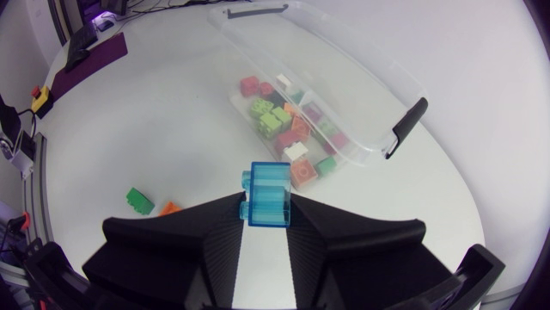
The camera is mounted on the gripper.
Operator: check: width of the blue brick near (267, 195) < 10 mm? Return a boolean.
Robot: False
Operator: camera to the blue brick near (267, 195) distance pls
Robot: 93 mm.
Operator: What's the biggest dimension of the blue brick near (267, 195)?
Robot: 32 mm.
